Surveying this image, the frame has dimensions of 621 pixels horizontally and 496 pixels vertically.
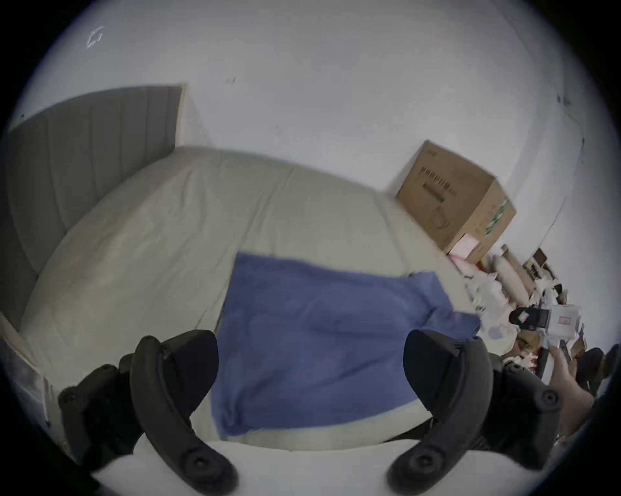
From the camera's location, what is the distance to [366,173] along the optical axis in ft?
3.67

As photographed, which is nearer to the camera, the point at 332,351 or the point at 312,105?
the point at 332,351

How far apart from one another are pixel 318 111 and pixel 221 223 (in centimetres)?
84.3

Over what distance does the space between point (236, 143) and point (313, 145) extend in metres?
0.44

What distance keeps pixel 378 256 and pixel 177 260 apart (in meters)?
0.53

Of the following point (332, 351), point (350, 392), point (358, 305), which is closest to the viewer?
point (350, 392)

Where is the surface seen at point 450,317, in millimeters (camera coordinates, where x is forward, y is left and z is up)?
(420, -414, -204)

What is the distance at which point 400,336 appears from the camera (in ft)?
1.11

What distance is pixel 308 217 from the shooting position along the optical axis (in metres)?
0.57

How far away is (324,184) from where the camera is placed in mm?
864

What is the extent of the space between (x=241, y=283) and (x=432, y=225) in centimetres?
104.5

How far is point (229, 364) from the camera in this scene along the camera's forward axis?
0.21 metres

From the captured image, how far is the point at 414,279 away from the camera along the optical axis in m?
0.50

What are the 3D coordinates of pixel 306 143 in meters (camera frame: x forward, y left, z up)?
(0.947, 0.023, 0.605)

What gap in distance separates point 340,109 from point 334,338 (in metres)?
1.08

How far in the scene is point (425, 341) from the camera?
0.234 feet

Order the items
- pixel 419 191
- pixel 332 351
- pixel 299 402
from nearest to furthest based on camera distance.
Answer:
pixel 299 402, pixel 332 351, pixel 419 191

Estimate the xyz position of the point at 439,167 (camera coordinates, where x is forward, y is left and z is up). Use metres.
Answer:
(0.880, -0.792, 0.505)

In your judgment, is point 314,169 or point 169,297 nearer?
point 169,297

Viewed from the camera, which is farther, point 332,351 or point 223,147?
point 223,147

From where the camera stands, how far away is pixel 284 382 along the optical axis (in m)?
0.22

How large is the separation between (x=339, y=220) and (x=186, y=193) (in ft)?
1.68

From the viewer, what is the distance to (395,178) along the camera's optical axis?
45.53 inches
